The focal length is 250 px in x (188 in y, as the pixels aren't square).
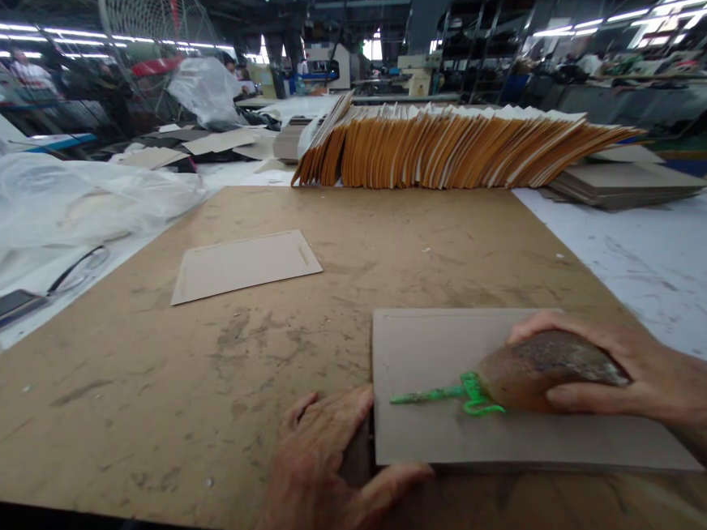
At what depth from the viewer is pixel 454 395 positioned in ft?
0.689

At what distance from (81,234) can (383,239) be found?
57.4cm

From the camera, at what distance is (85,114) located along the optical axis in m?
3.443

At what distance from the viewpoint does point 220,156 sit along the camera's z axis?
34.21 inches

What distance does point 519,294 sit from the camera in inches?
13.92

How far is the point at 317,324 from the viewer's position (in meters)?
0.327

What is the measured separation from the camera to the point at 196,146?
0.878 meters

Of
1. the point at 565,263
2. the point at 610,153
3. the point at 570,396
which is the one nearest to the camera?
the point at 570,396

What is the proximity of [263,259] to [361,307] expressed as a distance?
0.199 meters

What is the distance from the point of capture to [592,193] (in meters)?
0.495

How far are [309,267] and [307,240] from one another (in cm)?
9.3

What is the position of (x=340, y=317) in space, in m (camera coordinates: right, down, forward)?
(-0.017, 0.089, 0.335)

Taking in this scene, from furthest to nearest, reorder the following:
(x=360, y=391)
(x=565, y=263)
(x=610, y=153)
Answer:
(x=610, y=153)
(x=565, y=263)
(x=360, y=391)

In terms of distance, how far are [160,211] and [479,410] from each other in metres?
0.606

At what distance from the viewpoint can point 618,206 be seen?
20.46 inches

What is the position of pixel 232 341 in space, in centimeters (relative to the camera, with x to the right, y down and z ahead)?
(-14.6, 12.1, 31.3)

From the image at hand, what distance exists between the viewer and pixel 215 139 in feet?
2.992

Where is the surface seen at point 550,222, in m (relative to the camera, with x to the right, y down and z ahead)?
(0.392, -0.114, 0.500)

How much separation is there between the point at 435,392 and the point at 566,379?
93 mm

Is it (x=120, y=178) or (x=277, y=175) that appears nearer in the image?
(x=120, y=178)

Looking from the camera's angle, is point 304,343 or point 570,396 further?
point 304,343

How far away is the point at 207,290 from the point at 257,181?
502 millimetres

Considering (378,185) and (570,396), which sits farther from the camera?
(378,185)
